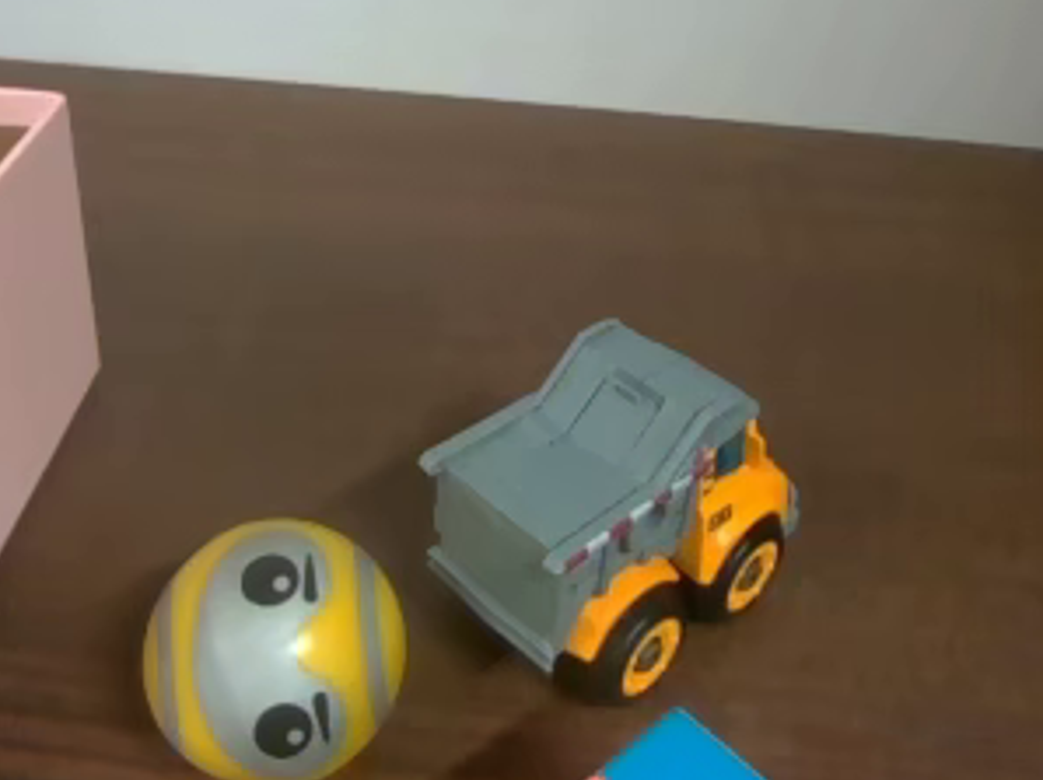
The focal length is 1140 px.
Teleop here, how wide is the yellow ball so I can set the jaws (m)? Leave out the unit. 0.055
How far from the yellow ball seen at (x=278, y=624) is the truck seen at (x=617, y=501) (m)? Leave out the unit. 0.080
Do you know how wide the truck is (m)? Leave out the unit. 0.085
